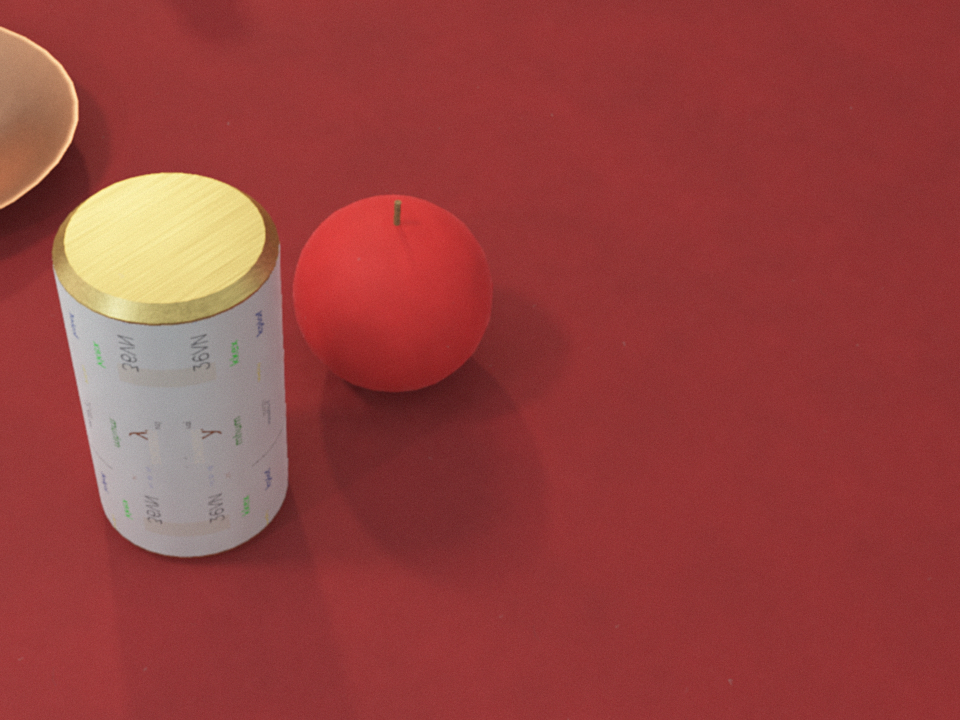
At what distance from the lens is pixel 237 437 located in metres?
0.418

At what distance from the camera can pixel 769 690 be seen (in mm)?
440

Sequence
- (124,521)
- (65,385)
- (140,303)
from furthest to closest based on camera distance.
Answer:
(65,385) > (124,521) > (140,303)

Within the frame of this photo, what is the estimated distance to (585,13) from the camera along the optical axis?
0.721m

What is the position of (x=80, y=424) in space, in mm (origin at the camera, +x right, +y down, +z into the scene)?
(-150, 24, 494)

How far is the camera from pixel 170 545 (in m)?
0.447

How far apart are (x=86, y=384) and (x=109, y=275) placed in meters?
0.045

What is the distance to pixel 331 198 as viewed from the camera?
23.47 inches

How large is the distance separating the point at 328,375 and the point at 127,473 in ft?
0.378

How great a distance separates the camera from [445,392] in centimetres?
52.1

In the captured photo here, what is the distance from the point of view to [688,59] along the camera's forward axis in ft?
2.291

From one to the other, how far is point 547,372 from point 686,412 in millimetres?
58

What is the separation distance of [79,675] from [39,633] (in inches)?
0.86

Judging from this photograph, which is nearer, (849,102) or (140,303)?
(140,303)

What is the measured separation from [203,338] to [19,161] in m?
0.249

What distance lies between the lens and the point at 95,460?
439mm

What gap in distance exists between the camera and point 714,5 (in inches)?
29.05

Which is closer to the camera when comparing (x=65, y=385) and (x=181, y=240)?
(x=181, y=240)

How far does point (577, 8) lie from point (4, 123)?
1.012 ft

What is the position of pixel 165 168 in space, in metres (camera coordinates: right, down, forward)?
(-0.143, -0.087, 0.601)

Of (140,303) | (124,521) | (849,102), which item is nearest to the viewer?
(140,303)

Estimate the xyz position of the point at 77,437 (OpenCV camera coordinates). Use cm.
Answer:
(-15.0, 2.9, 49.0)

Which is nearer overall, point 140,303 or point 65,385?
point 140,303
